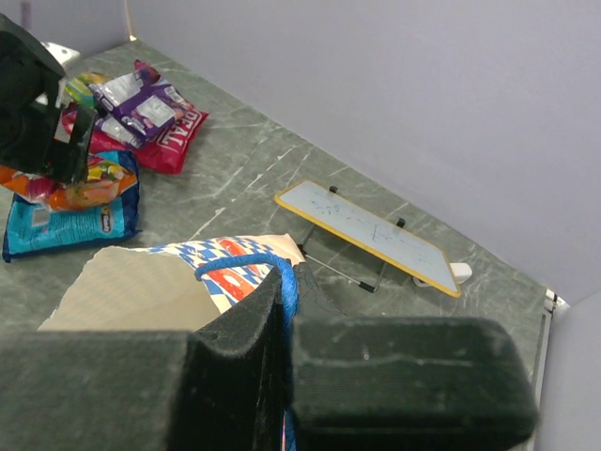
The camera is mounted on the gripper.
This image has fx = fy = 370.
1. Check which of pixel (77, 274) and pixel (386, 283) is farther from the camera.
Options: pixel (386, 283) | pixel (77, 274)
pixel (386, 283)
2. Report the depth value at pixel (311, 40).
Options: 1181 mm | 691 mm
691 mm
3. Please determine whether pixel (524, 245) is closer to the camera than pixel (119, 225).
Options: No | Yes
No
4. Pixel (311, 40) from pixel (559, 347), distance?
Options: 355 mm | 82 mm | 171 mm | 737 mm
737 mm
5. Is the separation between pixel (416, 99) and the camera under 400 mm?
Options: No | Yes
No
6. Work out how far pixel (77, 274) is from pixel (416, 99).
Options: 900 mm | 293 mm | 619 mm | 426 mm
619 mm
7. In this picture, how far from the camera is pixel (559, 347)?
Options: 681 mm | 241 mm | 481 mm | 340 mm
681 mm
